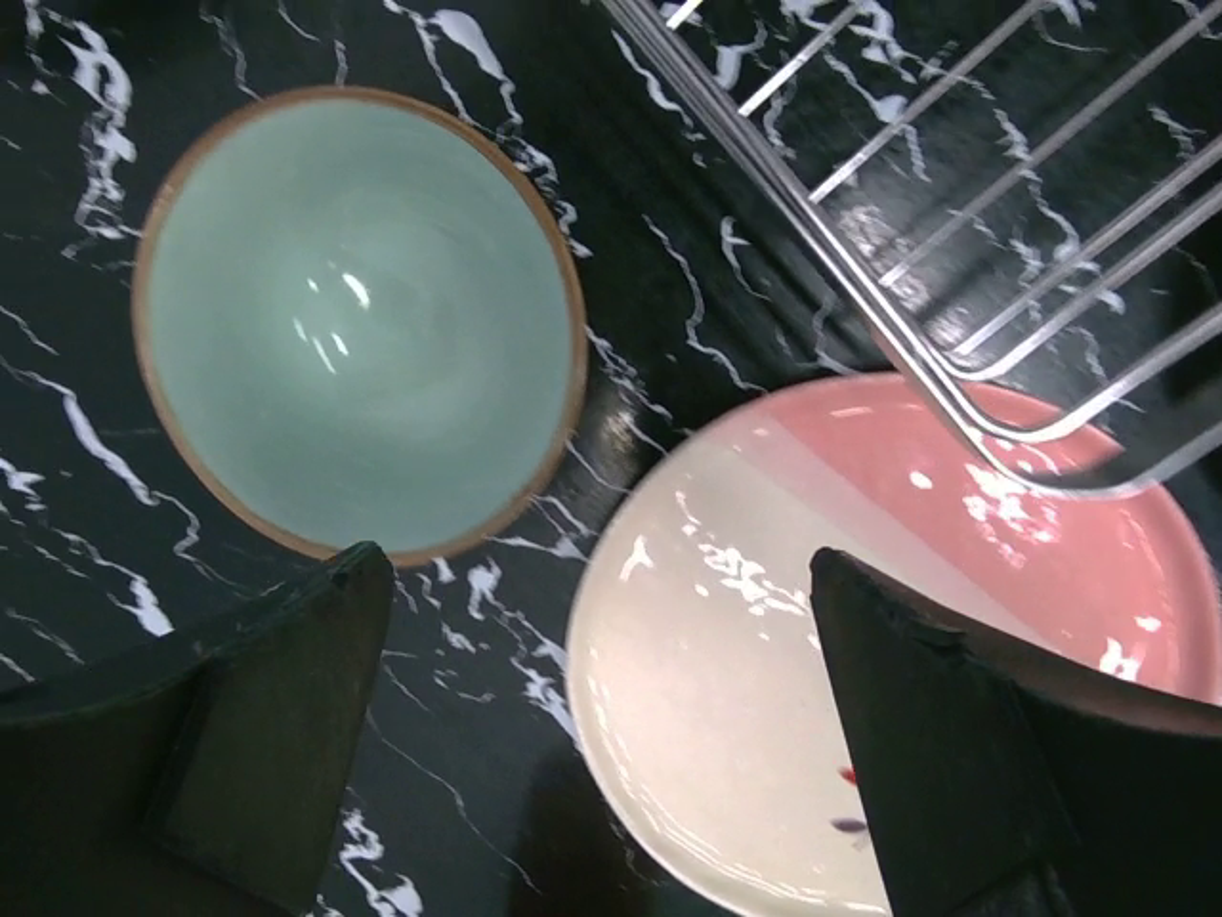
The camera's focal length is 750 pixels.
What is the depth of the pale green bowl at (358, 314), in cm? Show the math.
Physical size ≈ 11.9 cm
Edge pixels: (134, 325), (583, 325)
Size in pixels = 583 - 134 = 449 px
Depth = focal length * physical size / size in pixels = 750 * 11.9 / 449 = 19.9 cm
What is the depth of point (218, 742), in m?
0.08
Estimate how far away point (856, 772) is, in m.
0.12
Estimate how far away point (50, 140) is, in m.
0.25
